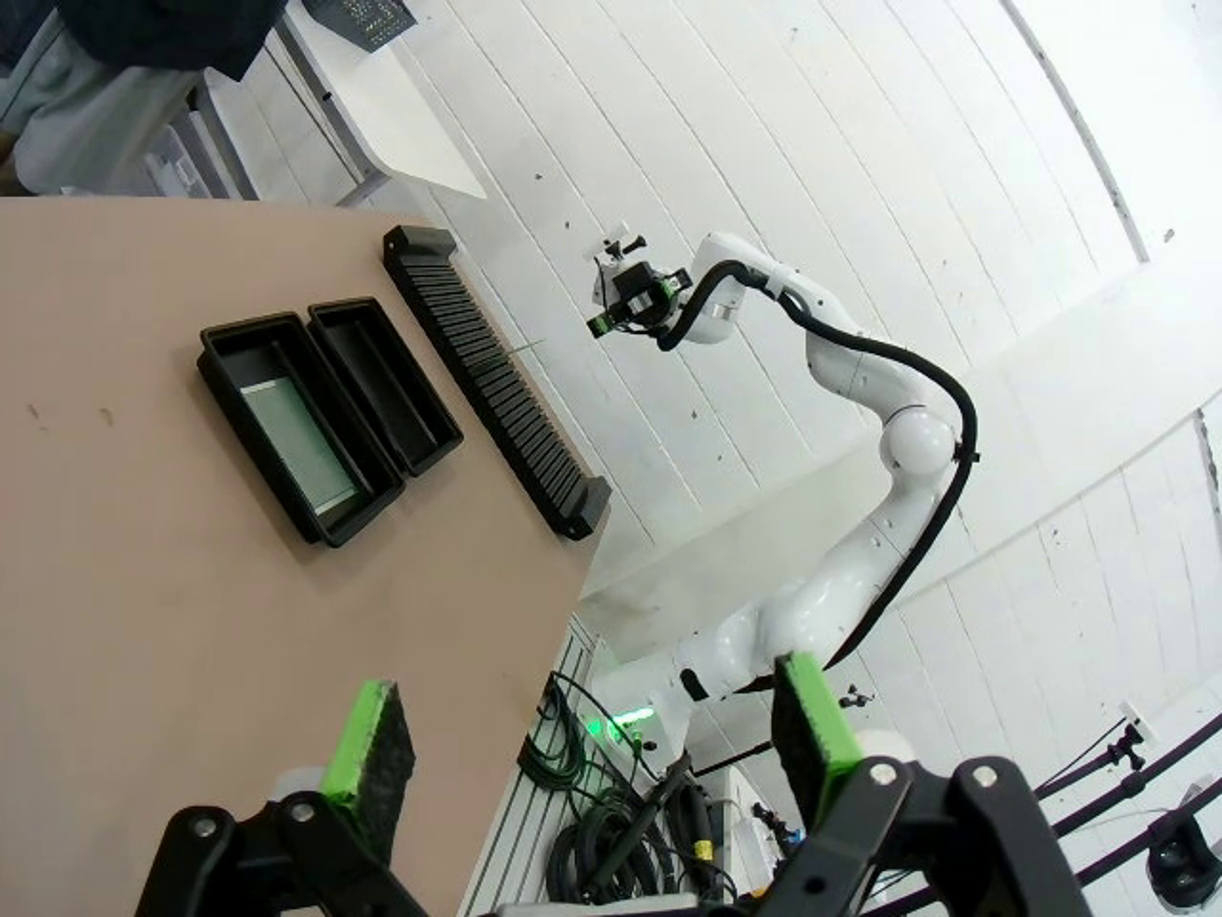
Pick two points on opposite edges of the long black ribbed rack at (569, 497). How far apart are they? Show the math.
Physical span ~ 46.1 cm
Edges: (403, 227), (593, 530)
Span in pixels = sqrt((593 - 403)**2 + (530 - 227)**2) = 358 px
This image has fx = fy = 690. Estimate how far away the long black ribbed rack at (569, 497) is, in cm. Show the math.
Distance = focal length * physical span / span in pixels = 690 * 46.1 / 358 = 88.9 cm
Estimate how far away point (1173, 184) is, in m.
1.516
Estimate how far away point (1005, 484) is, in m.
1.833
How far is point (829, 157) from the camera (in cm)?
176.9
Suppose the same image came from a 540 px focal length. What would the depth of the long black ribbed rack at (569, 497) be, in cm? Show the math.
Distance = focal length * physical span / span in pixels = 540 * 46.1 / 358 = 69.5 cm
